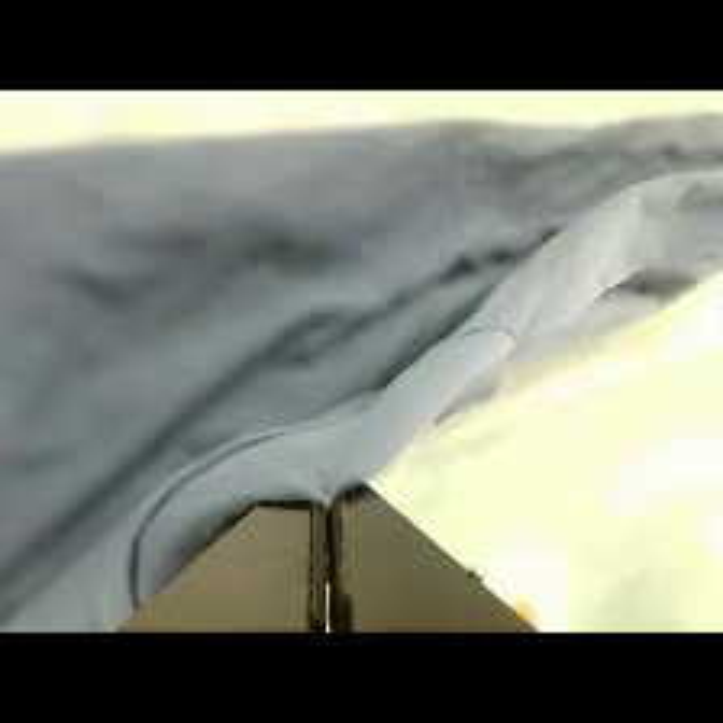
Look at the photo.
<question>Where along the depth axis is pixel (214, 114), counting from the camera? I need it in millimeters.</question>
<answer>I'd say 298 millimeters.</answer>
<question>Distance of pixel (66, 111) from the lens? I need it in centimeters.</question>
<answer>The depth is 26.3 centimeters.</answer>
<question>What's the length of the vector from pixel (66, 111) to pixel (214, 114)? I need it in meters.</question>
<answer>That's roughly 0.058 meters.</answer>
